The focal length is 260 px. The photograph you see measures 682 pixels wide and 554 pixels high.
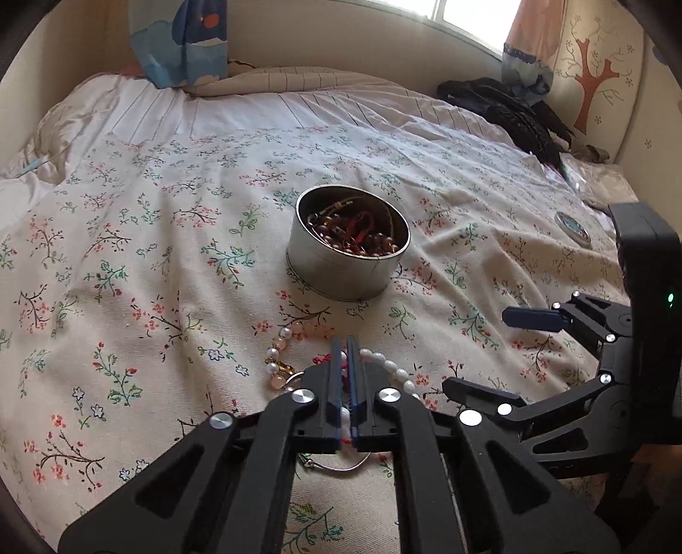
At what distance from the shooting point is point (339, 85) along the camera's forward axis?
2.274ft

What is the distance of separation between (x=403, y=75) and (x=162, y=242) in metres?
1.174

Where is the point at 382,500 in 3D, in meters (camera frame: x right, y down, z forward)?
(0.023, 0.116, 0.098)

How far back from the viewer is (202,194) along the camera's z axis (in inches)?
10.05

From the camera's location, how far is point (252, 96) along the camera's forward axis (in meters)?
0.600

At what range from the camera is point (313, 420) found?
0.230 ft

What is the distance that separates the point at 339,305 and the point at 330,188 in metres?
0.110

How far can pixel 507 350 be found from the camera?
0.195 m

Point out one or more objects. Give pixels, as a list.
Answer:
- pale pink bead bracelet [281, 341]
- small round lid [573, 228]

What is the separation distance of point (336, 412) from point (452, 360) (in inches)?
5.33

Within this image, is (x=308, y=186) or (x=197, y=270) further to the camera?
(x=308, y=186)

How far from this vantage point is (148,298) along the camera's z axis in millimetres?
175

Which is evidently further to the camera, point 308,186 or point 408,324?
point 308,186

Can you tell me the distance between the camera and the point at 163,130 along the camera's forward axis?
0.401m

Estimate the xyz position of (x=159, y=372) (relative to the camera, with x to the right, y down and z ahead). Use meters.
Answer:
(-0.122, 0.064, 0.140)

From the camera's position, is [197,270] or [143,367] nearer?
[143,367]

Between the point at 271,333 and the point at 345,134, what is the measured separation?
44.4 cm

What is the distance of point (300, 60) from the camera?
738 millimetres
